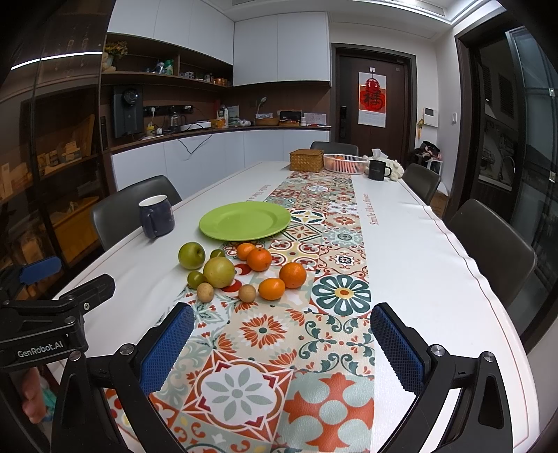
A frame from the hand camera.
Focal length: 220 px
How far is the spot at column 234, row 363 from me, looking through this camera in m? Number only.
0.210
Quick one: depth of the spot at column 401, row 179 in m? Number only.
1.000
Find the distance between the spot at column 439, row 119 and the camera. (Unit: m) Number only.
1.595
How much distance separates the camera from the spot at column 345, row 342 in m? Number only.
0.236
